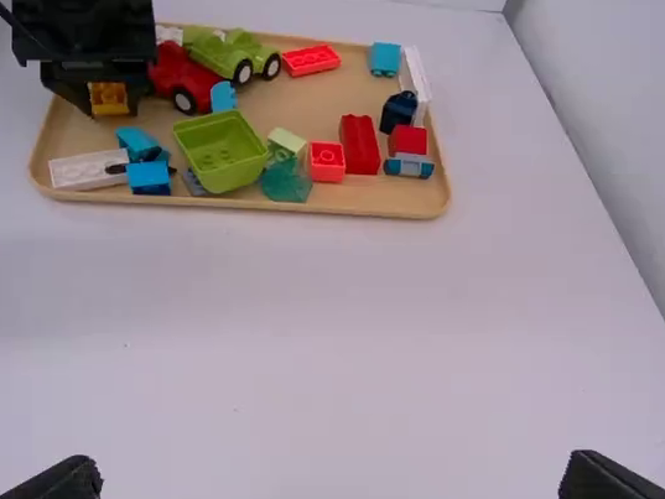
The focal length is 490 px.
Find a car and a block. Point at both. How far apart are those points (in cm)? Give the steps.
Car: pixel (234, 55), depth ≈ 48.3 cm
Block: pixel (358, 133), depth ≈ 48.0 cm
Gap in the image plane ≈ 14.7 cm
Depth gap = 48.3 − 48.0 = 0.3 cm
Total distance = √(gap in the image plane² + depth gap²) = √(14.7² + 0.3²) = 14.7 cm
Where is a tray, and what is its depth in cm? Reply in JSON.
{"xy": [308, 105], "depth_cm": 52.0}
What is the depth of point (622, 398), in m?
0.396
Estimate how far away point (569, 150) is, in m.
0.564
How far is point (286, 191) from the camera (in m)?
0.436
